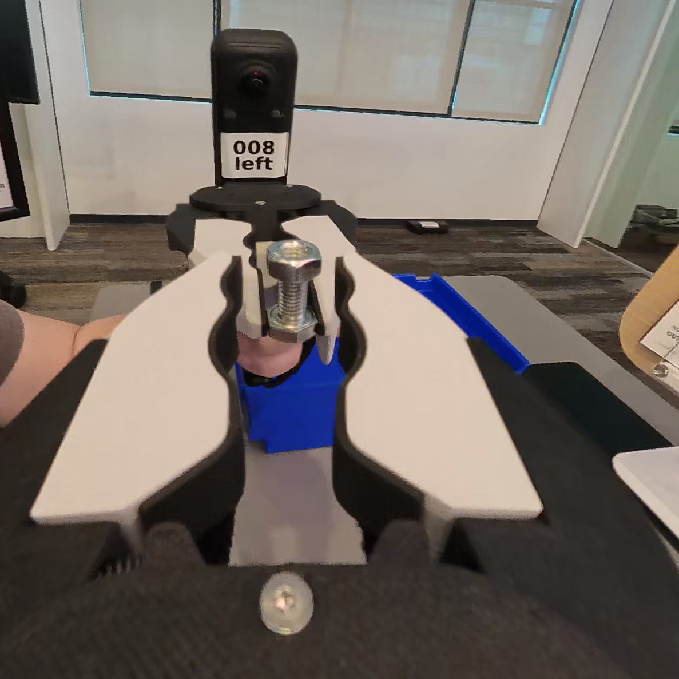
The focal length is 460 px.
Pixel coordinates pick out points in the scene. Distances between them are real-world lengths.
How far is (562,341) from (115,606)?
2.631 feet

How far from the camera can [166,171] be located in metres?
2.635

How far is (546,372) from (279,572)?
69.4cm

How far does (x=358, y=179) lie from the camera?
3.049m

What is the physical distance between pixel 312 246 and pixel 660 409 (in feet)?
2.183

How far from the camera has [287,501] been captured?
452 mm

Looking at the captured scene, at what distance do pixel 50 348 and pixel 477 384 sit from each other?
0.424 meters

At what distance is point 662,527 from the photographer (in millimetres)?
504

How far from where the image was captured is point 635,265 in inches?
128.04

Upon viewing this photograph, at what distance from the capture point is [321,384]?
1.461ft

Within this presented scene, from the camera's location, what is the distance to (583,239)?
357.0 cm

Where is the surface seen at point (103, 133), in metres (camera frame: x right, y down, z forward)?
(-1.381, -1.199, 2.410)

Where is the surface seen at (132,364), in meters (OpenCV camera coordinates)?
(-0.040, 0.004, 0.085)

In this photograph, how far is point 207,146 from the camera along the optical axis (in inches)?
103.44

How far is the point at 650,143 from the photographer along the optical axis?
10.293 ft

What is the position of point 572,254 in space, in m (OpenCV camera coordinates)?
(1.549, -0.609, 3.264)
